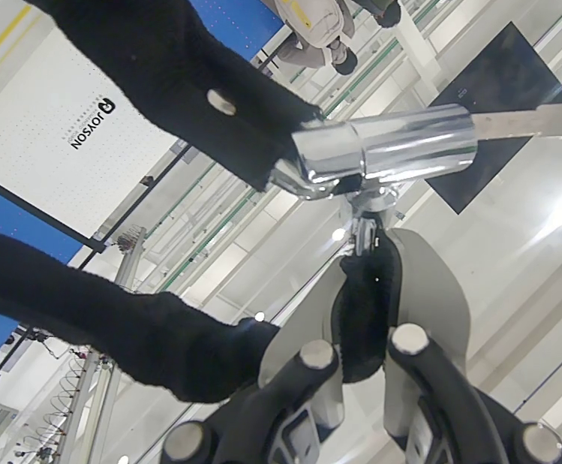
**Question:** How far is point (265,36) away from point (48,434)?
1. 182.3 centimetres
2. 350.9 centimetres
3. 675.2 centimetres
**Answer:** 3. 675.2 centimetres

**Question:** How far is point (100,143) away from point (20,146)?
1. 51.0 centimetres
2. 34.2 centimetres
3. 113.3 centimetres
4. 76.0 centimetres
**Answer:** 1. 51.0 centimetres

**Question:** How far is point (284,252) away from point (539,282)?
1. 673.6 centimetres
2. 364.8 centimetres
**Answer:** 2. 364.8 centimetres

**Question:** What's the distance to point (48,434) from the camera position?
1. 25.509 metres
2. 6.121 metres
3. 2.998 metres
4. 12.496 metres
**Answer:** 2. 6.121 metres

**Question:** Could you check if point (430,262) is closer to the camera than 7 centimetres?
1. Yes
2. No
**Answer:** 2. No

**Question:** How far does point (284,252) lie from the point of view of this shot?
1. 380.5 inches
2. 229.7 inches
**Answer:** 2. 229.7 inches

